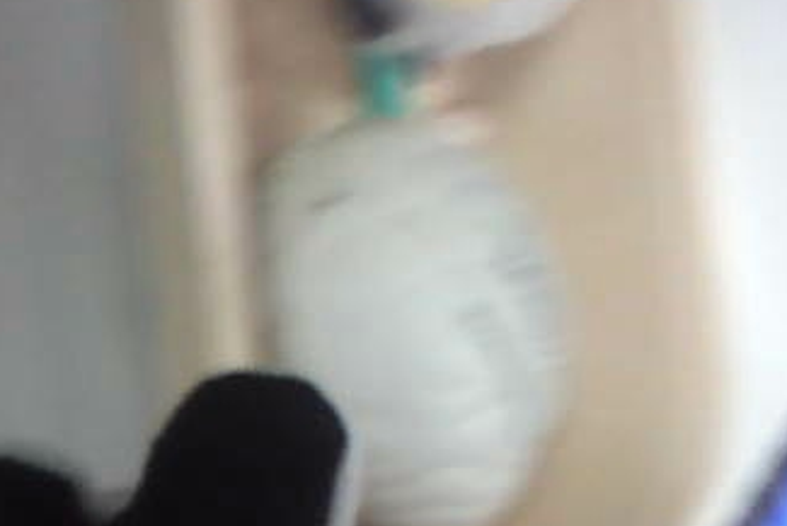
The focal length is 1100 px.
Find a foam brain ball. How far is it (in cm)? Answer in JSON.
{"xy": [412, 289], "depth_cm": 15.6}
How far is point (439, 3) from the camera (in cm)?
17.6
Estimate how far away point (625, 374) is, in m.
0.22
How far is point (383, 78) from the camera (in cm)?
21.4
